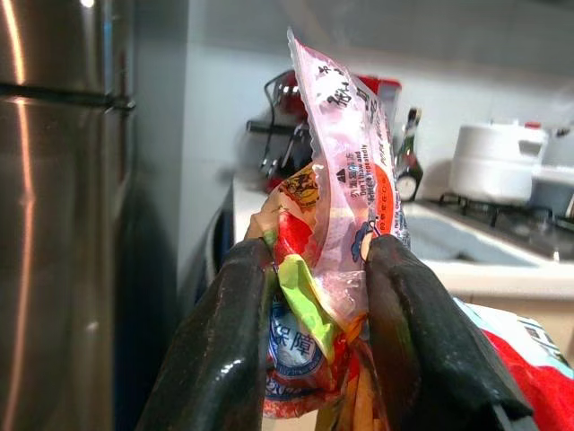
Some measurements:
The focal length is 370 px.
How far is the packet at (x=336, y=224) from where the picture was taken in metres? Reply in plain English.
In this image, the depth of the packet at (x=336, y=224) is roughly 0.091 m.
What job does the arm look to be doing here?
Picking up crumpled wrappers
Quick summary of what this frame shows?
A gripper with two dark fingers is holding a bunch of colorful crumpled plastic packaging in a kitchen, with a fridge, a counter and a stove behind it.
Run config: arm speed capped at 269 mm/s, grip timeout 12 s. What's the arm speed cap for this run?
The arm speed is capped at 269 mm/s.
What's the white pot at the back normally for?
It's used for cooking food on a stove.
